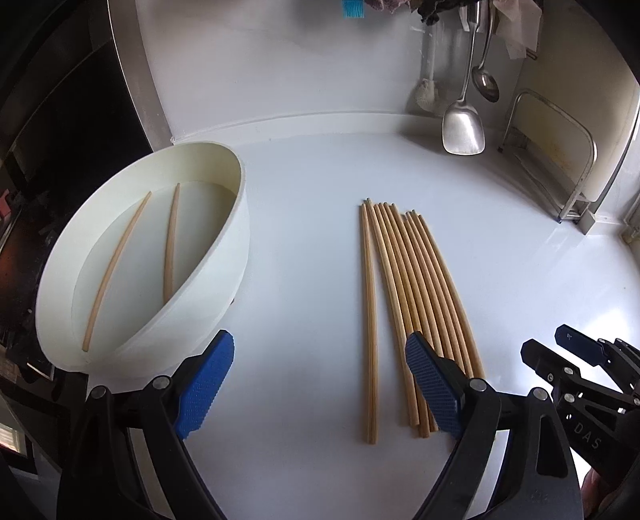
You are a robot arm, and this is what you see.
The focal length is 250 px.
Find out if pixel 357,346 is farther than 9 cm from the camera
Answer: yes
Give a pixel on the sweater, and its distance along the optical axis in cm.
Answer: I'd need a view that shows the sweater, and this one doesn't.
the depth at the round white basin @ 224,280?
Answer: About 17.0 cm from the camera.
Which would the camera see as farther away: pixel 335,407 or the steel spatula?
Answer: My answer is the steel spatula.
